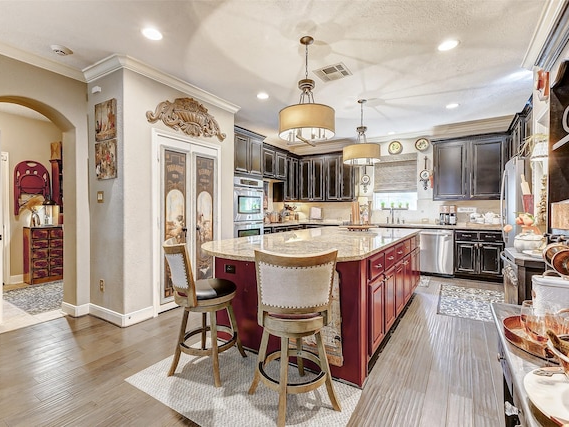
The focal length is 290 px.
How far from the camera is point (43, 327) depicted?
3111 mm

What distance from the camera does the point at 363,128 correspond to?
4355 millimetres

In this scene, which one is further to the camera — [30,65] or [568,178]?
[30,65]

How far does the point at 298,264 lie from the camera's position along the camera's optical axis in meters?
1.59

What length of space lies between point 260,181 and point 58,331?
361 centimetres

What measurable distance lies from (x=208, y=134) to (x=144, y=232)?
1638 mm

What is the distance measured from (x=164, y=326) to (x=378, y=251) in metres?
2.41

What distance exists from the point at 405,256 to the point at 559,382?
2825mm

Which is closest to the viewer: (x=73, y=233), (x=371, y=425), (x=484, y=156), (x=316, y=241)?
(x=371, y=425)

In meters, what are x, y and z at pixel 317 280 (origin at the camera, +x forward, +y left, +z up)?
(1.65, -0.19, -0.38)

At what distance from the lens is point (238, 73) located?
3439 millimetres

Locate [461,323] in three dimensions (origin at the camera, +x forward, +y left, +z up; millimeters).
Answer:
(3267, -1971, -1226)

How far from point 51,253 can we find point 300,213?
5.26 metres

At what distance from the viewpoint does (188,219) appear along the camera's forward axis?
12.7 feet

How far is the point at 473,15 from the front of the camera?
243 cm

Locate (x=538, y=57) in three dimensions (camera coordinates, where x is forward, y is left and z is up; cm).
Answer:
(279, -241, 148)

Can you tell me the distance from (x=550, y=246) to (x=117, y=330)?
3545mm

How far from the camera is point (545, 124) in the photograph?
118 inches

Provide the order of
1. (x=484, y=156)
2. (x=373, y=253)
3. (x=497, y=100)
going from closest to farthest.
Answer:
(x=373, y=253) → (x=497, y=100) → (x=484, y=156)

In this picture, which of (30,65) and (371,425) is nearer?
(371,425)

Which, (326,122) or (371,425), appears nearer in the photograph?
(371,425)

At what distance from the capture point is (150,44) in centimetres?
284

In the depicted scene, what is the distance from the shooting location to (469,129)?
5.53 metres
